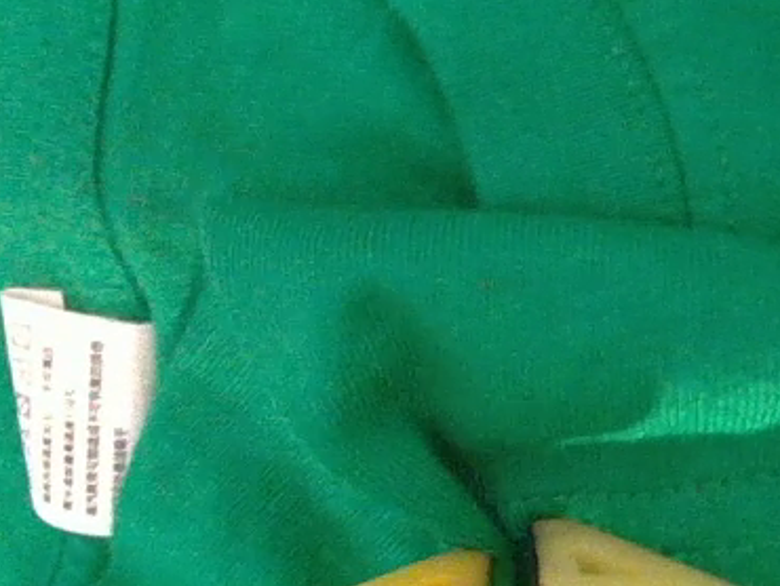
(1) how far should the hand go to the side and up or down to be in front of the collar label located at (79, 412)
Use a full sentence.
Solution: The lateral and vertical move bringing the gripper in line with the collar label located at (79, 412) is 6 centimetres to the left and 1 centimetre up.
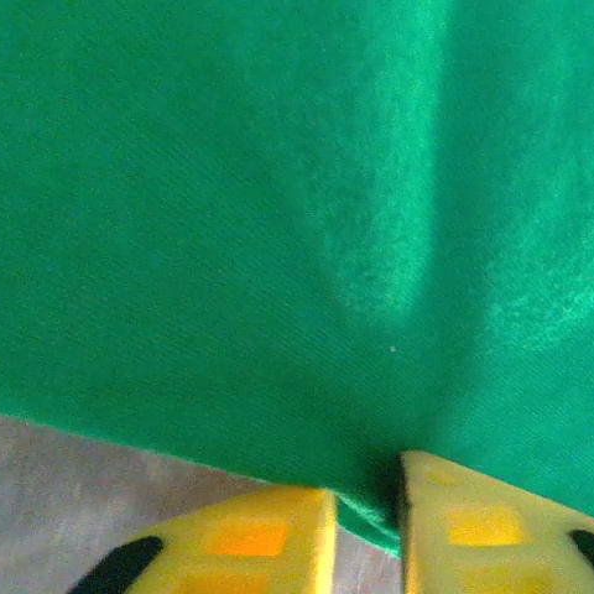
(2) how far should the hand go to the side and up or down to be in front of the green shirt located at (378, 223)
Use a full sentence.
Solution: The lateral and vertical move bringing the gripper in line with the green shirt located at (378, 223) is 0 centimetres to the right and 5 centimetres up.
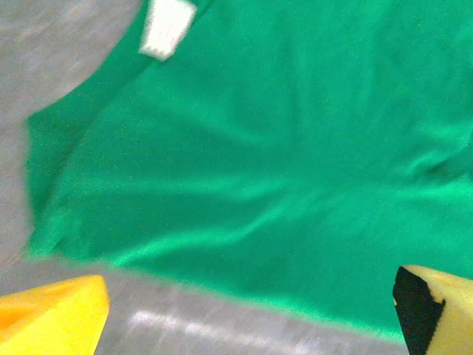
(3) how far should the hand go to the side and up or down to be in front of the white label located at (164, 25)
Use a full sentence.
Solution: The lateral and vertical move bringing the gripper in line with the white label located at (164, 25) is 5 centimetres to the left and 7 centimetres up.
